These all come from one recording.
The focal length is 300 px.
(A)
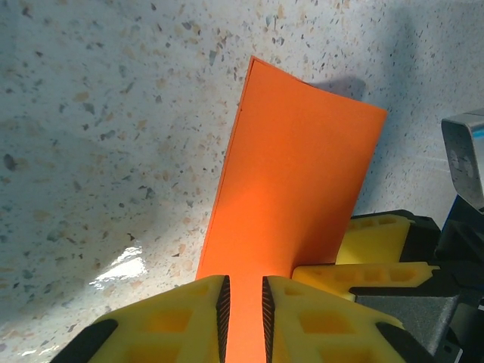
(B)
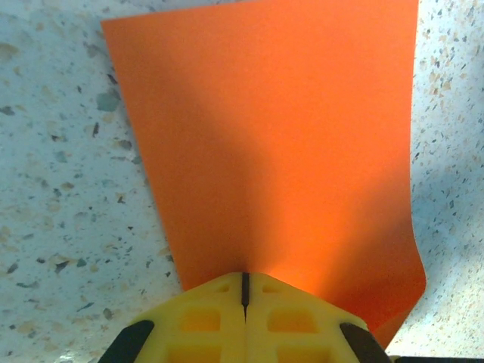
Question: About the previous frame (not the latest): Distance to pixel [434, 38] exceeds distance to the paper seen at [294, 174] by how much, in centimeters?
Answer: approximately 7.6cm

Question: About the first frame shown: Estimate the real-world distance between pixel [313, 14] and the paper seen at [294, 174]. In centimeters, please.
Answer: approximately 6.7cm

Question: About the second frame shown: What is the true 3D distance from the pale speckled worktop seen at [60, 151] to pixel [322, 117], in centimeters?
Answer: approximately 6.9cm

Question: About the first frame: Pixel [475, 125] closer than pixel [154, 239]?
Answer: no

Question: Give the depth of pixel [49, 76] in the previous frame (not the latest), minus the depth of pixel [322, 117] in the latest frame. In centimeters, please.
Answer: -2.3cm

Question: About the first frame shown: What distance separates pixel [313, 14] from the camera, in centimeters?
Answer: approximately 11.7cm

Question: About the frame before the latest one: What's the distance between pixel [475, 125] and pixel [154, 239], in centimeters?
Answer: approximately 13.9cm

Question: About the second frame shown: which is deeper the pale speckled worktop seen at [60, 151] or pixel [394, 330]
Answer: pixel [394, 330]

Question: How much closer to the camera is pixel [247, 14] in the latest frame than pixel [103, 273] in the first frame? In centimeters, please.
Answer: 2.2cm

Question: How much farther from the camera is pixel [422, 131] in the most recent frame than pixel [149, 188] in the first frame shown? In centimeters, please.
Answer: 2.1cm

